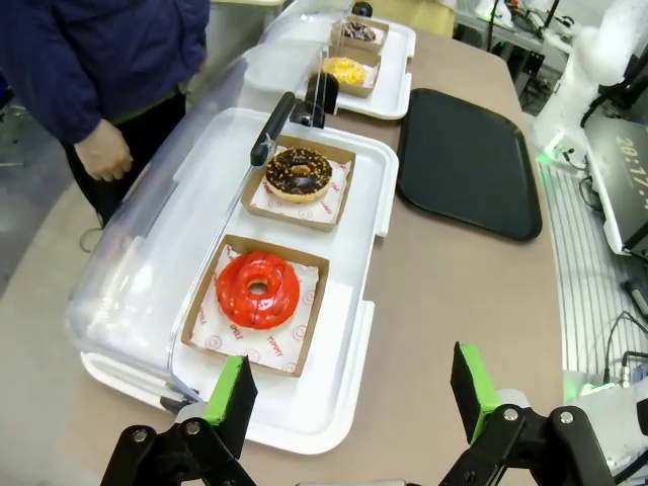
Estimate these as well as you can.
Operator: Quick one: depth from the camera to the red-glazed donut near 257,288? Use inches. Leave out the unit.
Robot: 16.3
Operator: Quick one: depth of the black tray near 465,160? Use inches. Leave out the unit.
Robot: 24.1
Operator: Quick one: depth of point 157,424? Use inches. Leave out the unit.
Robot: 13.0
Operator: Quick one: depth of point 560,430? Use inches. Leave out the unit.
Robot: 3.0
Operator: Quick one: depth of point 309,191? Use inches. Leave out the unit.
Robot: 19.1
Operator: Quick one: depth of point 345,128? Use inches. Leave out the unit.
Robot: 24.2
